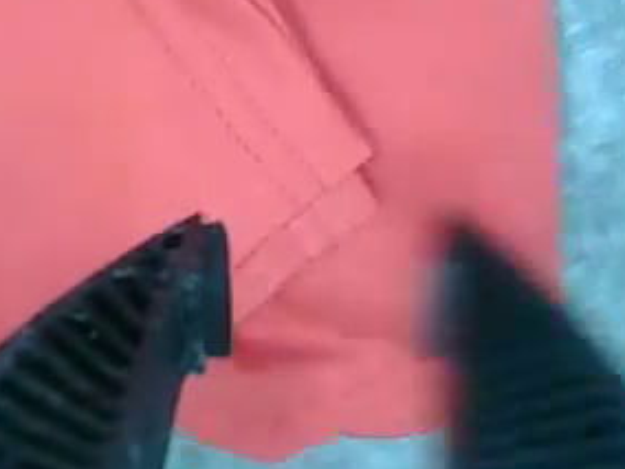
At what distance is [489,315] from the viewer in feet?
0.39

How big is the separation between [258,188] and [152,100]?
2.7cm

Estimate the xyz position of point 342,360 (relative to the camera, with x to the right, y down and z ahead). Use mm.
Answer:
(6, 27, 219)

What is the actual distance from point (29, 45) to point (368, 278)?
8.3cm

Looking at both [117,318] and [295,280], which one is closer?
[117,318]

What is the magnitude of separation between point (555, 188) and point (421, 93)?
0.134ft

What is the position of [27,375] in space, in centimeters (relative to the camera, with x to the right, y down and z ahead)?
(-2.9, 1.4, 10.2)

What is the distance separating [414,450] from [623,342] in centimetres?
5.7

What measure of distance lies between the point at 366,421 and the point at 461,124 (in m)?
0.07

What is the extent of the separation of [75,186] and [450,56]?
78mm

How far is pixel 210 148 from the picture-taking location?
0.628 feet

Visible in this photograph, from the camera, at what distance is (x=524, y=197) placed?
0.700ft

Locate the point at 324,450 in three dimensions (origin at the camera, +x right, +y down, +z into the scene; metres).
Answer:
(0.003, 0.052, 0.254)

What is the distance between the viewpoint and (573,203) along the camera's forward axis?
22.2 cm

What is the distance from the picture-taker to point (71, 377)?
0.10m

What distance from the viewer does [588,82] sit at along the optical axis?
0.21 m

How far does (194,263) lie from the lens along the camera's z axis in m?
0.12

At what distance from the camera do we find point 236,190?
7.69 inches

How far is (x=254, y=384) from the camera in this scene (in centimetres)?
22.1
